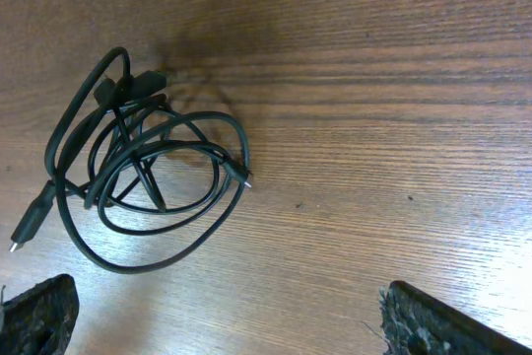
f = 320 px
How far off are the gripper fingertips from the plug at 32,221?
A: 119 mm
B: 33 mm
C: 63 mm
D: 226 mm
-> A
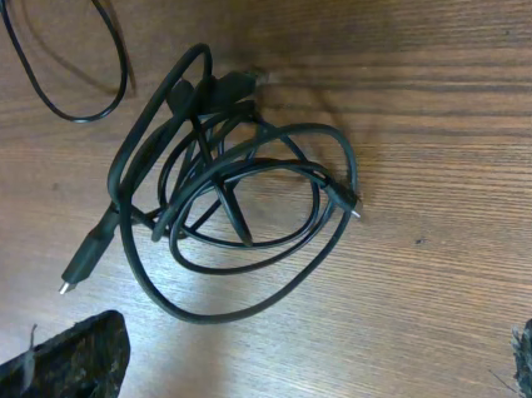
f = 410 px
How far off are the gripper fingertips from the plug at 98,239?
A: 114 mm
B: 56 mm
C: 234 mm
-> A
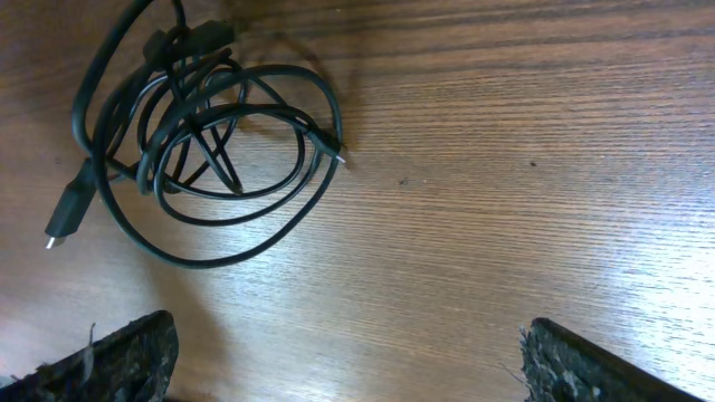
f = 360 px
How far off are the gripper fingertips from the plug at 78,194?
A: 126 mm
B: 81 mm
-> A
